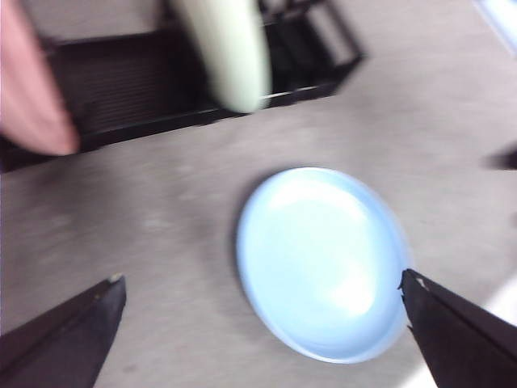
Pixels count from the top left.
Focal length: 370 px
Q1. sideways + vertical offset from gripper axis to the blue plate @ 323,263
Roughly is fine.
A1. 6 cm right and 14 cm down

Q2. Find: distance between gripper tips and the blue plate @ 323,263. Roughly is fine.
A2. 29 cm

